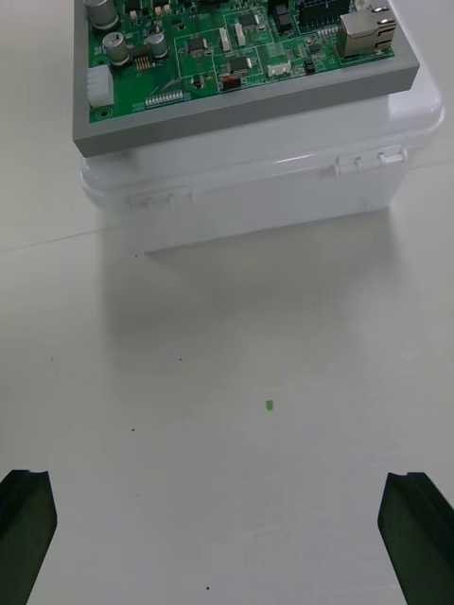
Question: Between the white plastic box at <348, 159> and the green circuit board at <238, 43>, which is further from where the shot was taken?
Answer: white plastic box

